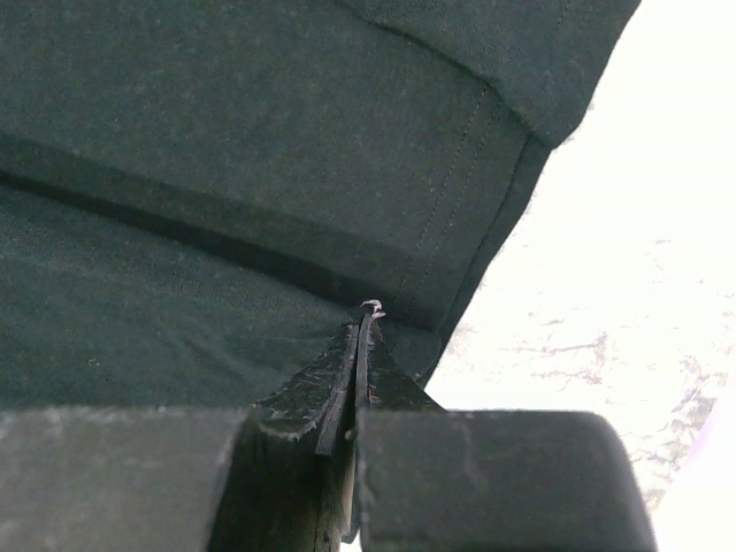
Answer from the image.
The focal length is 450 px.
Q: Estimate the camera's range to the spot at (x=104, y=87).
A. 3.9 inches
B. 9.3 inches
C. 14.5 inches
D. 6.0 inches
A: D. 6.0 inches
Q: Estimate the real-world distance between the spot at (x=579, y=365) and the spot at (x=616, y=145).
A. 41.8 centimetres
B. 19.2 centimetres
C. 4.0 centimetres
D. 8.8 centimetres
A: D. 8.8 centimetres
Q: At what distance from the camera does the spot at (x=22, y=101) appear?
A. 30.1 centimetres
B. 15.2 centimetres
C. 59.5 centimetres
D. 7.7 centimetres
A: B. 15.2 centimetres
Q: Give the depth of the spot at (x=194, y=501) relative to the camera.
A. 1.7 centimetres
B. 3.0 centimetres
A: B. 3.0 centimetres
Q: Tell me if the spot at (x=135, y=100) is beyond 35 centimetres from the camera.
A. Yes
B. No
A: B. No
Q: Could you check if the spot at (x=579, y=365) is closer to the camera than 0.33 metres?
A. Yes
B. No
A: A. Yes
